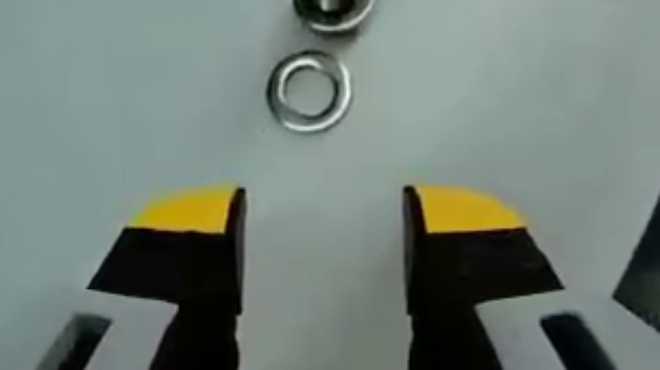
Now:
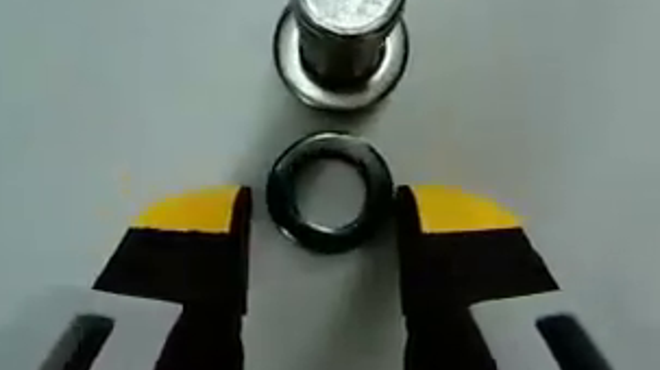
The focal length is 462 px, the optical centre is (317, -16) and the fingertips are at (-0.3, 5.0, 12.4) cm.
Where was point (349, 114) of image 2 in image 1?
[332, 44]
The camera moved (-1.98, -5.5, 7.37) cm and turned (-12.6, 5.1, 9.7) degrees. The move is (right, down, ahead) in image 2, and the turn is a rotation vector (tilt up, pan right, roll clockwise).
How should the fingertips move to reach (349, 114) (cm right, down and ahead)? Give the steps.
Match in image 1: (332, 44)
Lens distortion: small
Corrected for the turn = (332, 44) rotated by (12.6, -5.1, -9.7) degrees = (292, -58)
Disparity in y = -58 - 114 = -172 px
Pixels from centre = -58 - (-16) = -42 px
Depth = (focal length · move down - pixels from centre · move ahead) / disparity = (462 · (-5.5) - (-42) · 7.37) / (-172) = (-2541 - (-309.54)) / (-172) = -2231.46 / (-172) = 13.0 cm
Right of the camera = (x - centre x) · depth / focal length = (349 - 317) · 13.0 / 462 = 0.9 cm
Down from the camera = (y - centre y) · depth / focal length = (114 - (-16)) · 13.0 / 462 = 3.7 cm
From the fingertips = (right, down, depth) - fingertips = (0.9, 3.7, 13.0) - (-0.3, 5.0, 12.4) = (1.2, -1.3, 0.6) cm
Between the fingers? maybe
